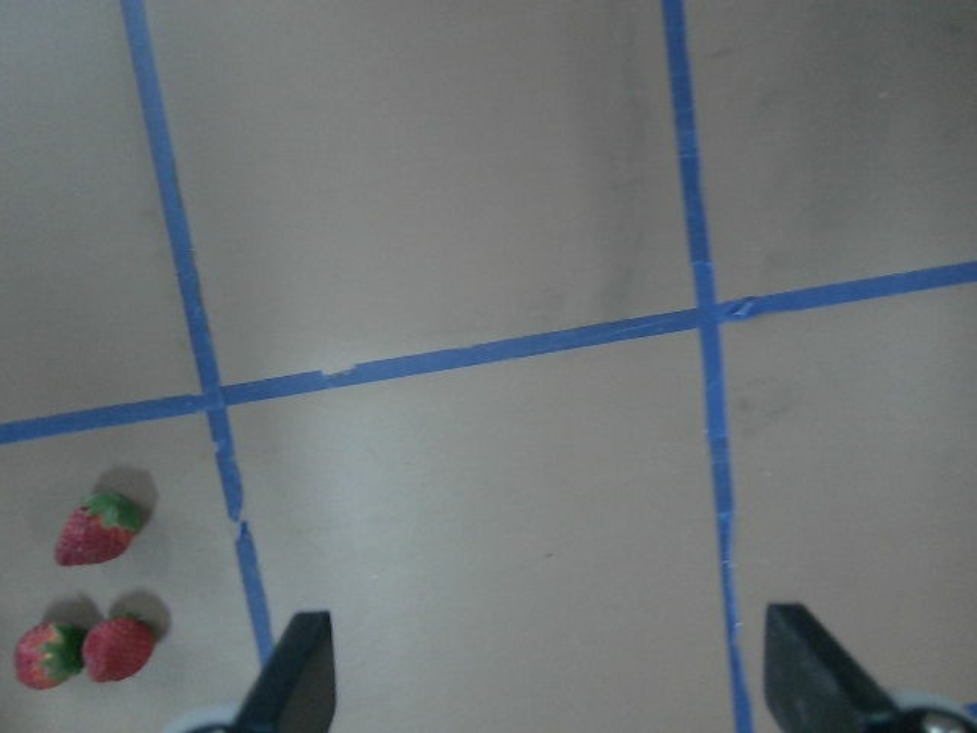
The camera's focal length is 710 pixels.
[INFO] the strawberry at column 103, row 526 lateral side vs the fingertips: left
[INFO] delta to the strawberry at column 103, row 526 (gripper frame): 19.4 cm left, then 3.3 cm down, then 16.3 cm forward
